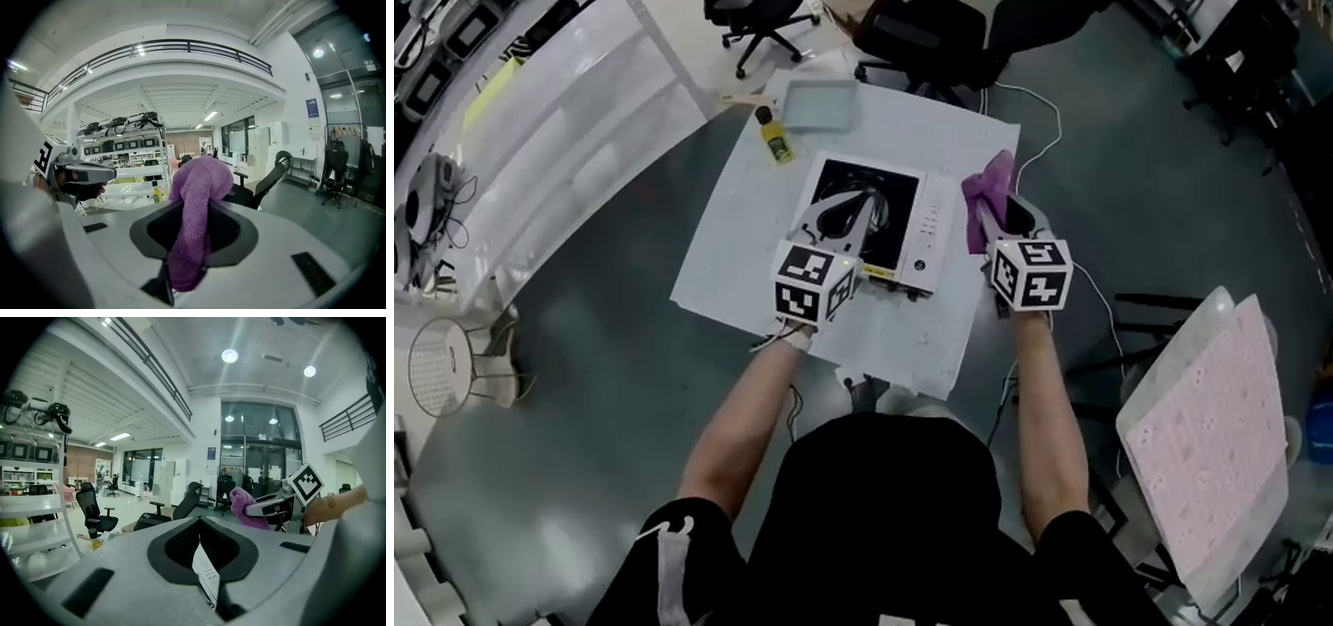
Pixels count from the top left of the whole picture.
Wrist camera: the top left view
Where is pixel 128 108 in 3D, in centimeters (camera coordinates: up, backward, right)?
(160.7, -249.8, -228.5)

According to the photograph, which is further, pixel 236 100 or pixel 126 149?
pixel 236 100

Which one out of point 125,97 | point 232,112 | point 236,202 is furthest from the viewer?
point 232,112

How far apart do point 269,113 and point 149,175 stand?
382.4 cm

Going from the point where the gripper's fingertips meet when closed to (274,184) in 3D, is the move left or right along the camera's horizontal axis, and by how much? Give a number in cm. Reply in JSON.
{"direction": "right", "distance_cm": 66.4}

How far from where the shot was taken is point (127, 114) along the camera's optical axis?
2.91 m

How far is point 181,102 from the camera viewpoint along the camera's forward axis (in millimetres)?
2791

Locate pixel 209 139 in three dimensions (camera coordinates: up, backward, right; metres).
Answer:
(1.051, -6.039, 0.898)

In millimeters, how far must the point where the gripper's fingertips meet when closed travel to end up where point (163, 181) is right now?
2046

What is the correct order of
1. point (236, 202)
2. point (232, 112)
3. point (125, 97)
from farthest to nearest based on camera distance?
point (232, 112) > point (125, 97) > point (236, 202)

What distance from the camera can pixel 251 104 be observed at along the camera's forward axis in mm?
2994

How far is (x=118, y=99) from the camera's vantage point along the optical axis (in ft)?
6.14

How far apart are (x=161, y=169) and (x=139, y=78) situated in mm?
1664

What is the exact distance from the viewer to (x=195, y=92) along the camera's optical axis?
2247mm

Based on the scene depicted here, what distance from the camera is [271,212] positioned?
109.3 centimetres

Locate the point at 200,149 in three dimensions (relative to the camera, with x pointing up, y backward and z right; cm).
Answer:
(36.6, -621.4, 33.6)

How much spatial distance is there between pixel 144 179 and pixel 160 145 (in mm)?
1493

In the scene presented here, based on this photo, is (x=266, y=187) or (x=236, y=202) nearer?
(x=266, y=187)

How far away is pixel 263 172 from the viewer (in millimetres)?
2492

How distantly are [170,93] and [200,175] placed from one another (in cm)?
281.6

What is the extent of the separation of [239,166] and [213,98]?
128.77 inches

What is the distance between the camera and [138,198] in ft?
7.00

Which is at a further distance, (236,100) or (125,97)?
(236,100)

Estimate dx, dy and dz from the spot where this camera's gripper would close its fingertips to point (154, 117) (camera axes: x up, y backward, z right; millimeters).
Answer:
(670, -1237, -668)

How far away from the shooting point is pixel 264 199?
1.48 metres

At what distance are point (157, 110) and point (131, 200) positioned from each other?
3.19m

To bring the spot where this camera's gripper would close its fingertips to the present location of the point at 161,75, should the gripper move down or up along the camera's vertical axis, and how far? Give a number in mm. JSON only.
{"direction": "up", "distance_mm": 1373}
